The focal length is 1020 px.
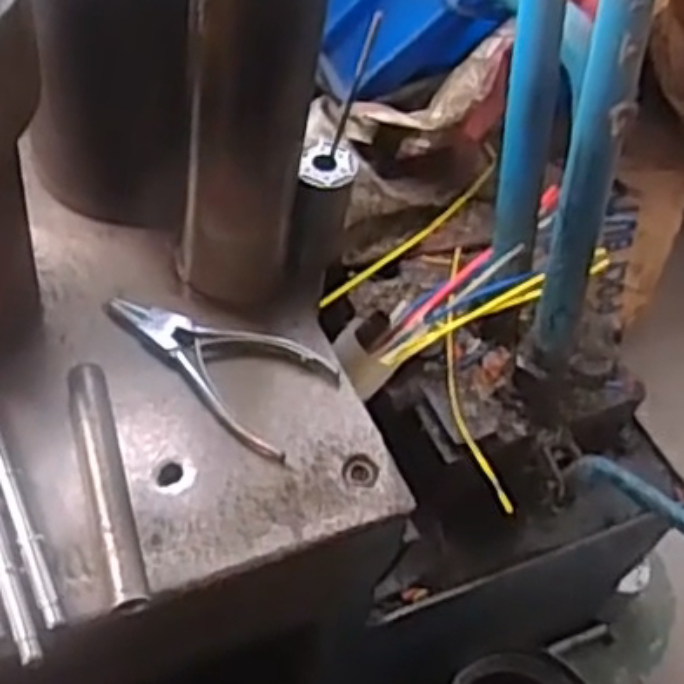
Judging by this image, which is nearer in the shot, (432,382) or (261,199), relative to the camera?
(261,199)

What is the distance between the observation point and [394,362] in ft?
2.284

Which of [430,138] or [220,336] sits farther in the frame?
[430,138]

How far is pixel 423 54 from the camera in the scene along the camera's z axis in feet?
2.579

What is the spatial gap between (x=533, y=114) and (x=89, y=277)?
0.278m

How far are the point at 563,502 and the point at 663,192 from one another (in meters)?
0.531

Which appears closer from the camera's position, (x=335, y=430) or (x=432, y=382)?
(x=335, y=430)

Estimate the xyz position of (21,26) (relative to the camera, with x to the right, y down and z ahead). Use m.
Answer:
(-0.139, -0.136, 0.431)

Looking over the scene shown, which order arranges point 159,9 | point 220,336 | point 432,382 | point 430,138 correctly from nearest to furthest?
1. point 159,9
2. point 220,336
3. point 432,382
4. point 430,138

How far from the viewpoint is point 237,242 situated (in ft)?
1.851

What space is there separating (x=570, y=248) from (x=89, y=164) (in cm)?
28.7

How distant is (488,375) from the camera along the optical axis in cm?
71.3

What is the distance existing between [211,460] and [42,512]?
9.4 cm

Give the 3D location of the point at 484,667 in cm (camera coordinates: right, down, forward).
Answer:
(10.7, 25.0, 79.6)

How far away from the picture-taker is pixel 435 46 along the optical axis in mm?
779

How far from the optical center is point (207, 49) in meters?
0.481

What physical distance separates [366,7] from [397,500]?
425 mm

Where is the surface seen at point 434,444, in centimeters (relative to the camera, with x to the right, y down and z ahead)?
(6.0, 6.9, 69.4)

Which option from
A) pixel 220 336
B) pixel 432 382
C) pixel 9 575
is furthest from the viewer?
pixel 432 382

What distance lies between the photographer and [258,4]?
45.7 cm

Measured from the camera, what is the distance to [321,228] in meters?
0.624

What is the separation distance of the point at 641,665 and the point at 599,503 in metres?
0.289

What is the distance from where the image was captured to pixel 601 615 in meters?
1.002
